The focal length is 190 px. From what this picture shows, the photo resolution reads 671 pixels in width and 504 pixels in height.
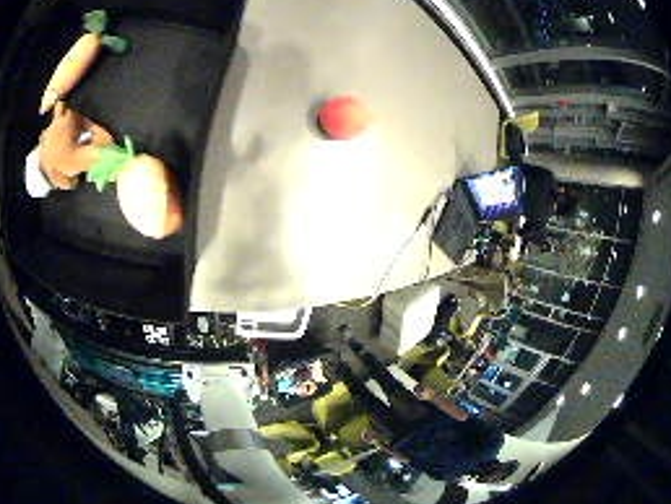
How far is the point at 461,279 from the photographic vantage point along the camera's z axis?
5.395 feet

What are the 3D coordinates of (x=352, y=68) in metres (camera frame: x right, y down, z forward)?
(0.038, -0.369, 0.280)

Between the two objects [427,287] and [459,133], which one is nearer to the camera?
[459,133]

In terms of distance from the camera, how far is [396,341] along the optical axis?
1661 mm

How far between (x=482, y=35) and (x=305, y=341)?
3.627 meters

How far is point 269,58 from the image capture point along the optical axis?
0.674 feet

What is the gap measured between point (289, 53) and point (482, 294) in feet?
6.432

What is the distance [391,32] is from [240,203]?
1.851ft

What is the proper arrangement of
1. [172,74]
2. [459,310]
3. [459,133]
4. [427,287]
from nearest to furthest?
[172,74]
[459,133]
[427,287]
[459,310]

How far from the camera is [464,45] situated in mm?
881

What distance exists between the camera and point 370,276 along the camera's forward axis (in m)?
0.538

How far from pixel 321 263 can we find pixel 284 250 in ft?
0.298

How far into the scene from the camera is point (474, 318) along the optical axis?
8.901ft

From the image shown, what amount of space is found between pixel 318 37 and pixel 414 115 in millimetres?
326

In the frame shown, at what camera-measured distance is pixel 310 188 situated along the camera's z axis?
0.351m

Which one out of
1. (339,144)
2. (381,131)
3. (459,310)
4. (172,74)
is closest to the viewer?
(172,74)

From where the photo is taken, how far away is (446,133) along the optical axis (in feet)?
1.673

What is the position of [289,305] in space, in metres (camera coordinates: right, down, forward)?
(-0.097, 0.120, 0.435)

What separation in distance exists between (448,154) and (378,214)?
1.227ft

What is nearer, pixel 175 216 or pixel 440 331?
pixel 175 216

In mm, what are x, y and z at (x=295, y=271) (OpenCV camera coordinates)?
(-81, 42, 407)

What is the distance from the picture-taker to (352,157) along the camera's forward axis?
36.8 cm

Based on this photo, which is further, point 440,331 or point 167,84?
point 440,331
